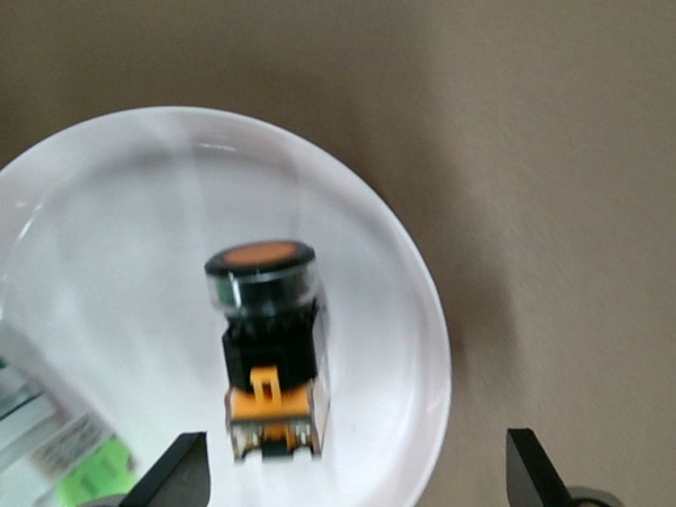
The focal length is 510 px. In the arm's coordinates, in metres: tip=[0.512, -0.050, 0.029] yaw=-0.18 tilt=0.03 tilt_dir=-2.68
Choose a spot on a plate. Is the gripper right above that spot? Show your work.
Plate: at (97, 229)
Spot straight below the gripper: (363, 401)
Error right in the image ~ -0.098 m
Error up in the image ~ 0.067 m
Image right, in the arm's axes = (cos(yaw), sin(yaw)) = (cos(-0.18), sin(-0.18)) = (0.984, -0.179)
Image up, in the arm's axes = (-sin(yaw), cos(yaw)) = (0.179, 0.984)
Move = error right * image right + error up * image up = -0.098 * (0.984, -0.179) + 0.067 * (0.179, 0.984) = (-0.084, 0.083) m
New position = tip + move = (0.512, -0.050) + (-0.084, 0.083) = (0.428, 0.033) m
Length of the move = sqrt((-0.084)**2 + 0.083**2) = 0.118 m
Lined up (within 0.02 m)? 0.118 >= 0.02, so no
